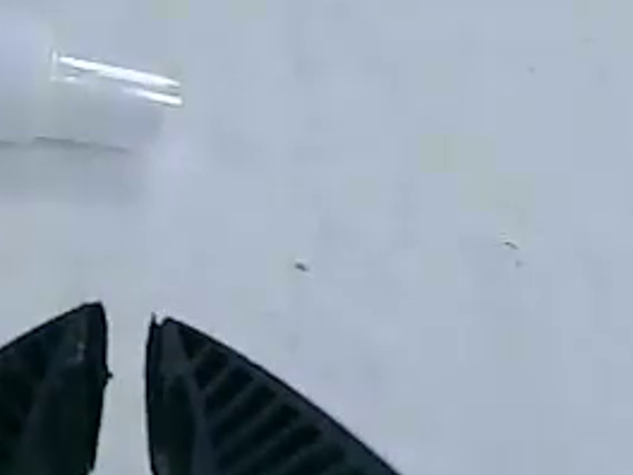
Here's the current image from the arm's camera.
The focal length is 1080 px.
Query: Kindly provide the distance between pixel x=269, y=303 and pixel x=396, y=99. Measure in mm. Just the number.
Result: 61
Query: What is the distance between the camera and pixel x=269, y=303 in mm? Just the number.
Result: 219
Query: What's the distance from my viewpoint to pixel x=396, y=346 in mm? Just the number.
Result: 226
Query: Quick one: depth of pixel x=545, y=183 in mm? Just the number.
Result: 257
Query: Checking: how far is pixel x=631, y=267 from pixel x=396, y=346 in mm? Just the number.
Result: 66
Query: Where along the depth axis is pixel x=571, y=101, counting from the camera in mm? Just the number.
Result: 269
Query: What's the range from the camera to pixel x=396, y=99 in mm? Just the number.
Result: 250
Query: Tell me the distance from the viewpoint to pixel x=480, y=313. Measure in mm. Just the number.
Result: 238
